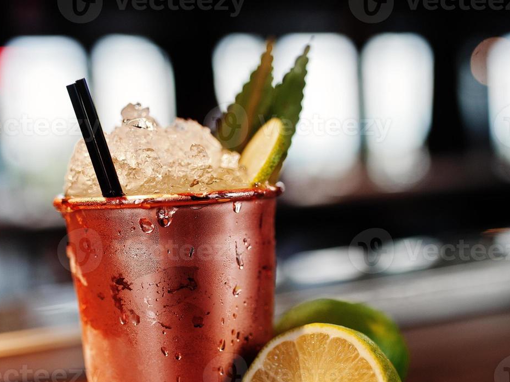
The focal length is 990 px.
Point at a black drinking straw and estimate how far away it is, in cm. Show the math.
Pixel: (94, 139)
Endpoints: (75, 81), (114, 197)
Apparent span = √((114 − 75)² + (197 − 81)²) = 122 px
True span ≈ 4.3 cm
Distance from the camera = focal length × true span / apparent span = 990 × 4.3 / 122 = 34.9 cm
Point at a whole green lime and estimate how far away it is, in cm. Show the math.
Pixel: (352, 321)
Endpoints: (294, 306), (406, 343)
Apparent span = √((406 − 294)² + (343 − 306)²) = 118 px
True span ≈ 4.7 cm
Distance from the camera = focal length × true span / apparent span = 990 × 4.7 / 118 = 39.4 cm
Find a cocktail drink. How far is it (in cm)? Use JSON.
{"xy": [177, 273], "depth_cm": 34.7}
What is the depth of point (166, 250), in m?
0.346
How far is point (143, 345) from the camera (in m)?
0.352
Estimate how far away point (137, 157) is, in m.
0.357
